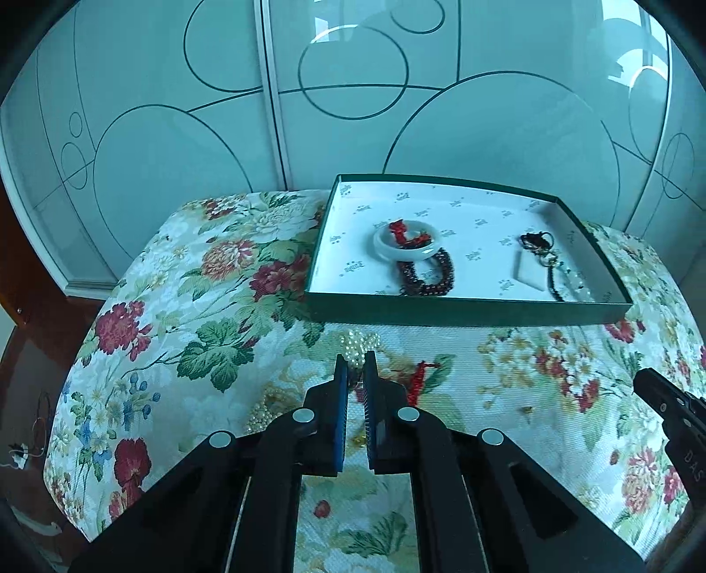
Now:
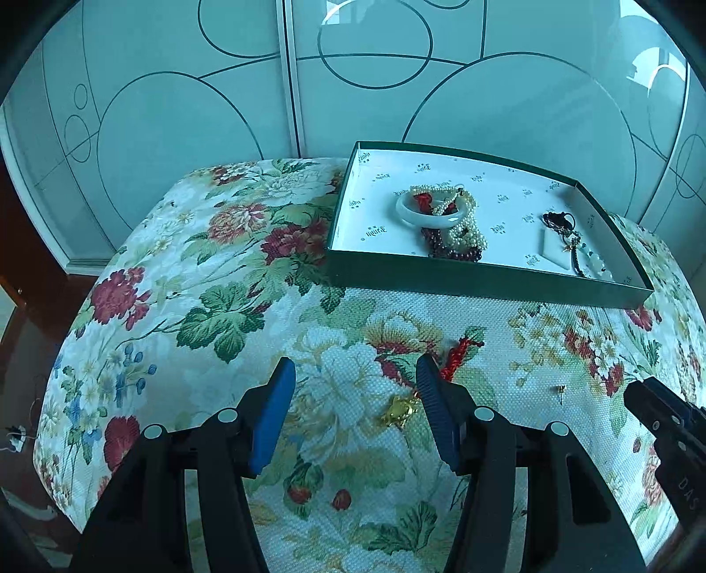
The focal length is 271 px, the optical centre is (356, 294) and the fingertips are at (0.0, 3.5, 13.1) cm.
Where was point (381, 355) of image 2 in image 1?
[355, 384]
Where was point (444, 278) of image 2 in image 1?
[415, 311]
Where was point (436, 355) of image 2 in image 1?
[405, 382]
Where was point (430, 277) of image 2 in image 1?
[402, 311]
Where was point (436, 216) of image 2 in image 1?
[410, 249]
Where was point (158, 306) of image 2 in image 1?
[159, 339]
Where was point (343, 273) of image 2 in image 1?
[322, 310]
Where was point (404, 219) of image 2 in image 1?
[380, 253]
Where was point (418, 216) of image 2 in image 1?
[393, 250]
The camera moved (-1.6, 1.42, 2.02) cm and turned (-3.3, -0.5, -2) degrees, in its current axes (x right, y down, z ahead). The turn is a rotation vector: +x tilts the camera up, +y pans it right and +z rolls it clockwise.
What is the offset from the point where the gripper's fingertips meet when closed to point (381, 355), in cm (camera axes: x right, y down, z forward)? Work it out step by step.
In image 1: (355, 384)
Lens distortion: small
With the camera's turn undone = (355, 384) rotated by (3.3, 0.5, 2) degrees = (355, 367)
Shift in x = 355 - 381 = -26 px
Pixels from centre = 355 - 356 = -1 px
Depth = (focal length * move right - pixels from centre * move ahead) / shift = (271 * (-1.6) - (-1) * 2.02) / (-26) = (-433.6 - (-2.02)) / (-26) = -431.58 / (-26) = 16.6 cm
Right of the camera = (x - centre x) * depth / focal length = (381 - 356) * 16.6 / 271 = 1.5 cm
Down from the camera = (y - centre y) * depth / focal length = (355 - 294) * 16.6 / 271 = 3.7 cm
From the fingertips = (right, down, depth) - fingertips = (1.5, 3.7, 16.6) - (0.0, 3.5, 13.1) = (1.5, 0.2, 3.5) cm
Is that point where the fingertips would close? no
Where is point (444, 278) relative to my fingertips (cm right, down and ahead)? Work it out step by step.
In image 1: (415, 311)
Lens distortion: too large to triangulate
Depth by eye ≈ 17.6 cm
Right of the camera ≈ 5.9 cm
Down from the camera ≈ -1.1 cm
From the fingertips = (right, down, depth) - fingertips = (5.9, -1.1, 17.6) - (0.0, 3.5, 13.1) = (5.9, -4.6, 4.5) cm
Is that point where the fingertips would close? no
